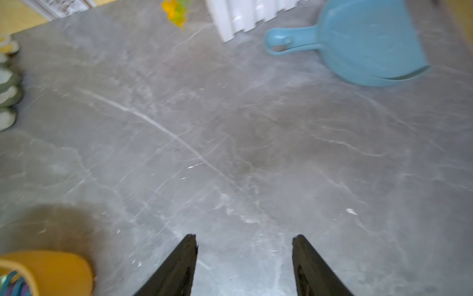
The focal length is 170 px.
Determine the left-right offset of the white fence planter near (237,15) from the fingertips. (in inches) -> Left: 0.3 inches.
Across and up/down, how far is the blue dustpan near (363,37) from where the TCP is pointing, in inches? -> Right: 6.7 inches, up: 4.5 inches.
How far ahead along the tool axis is the blue dustpan near (363,37) from the TCP, in inches? -> Approximately 8.4 inches.
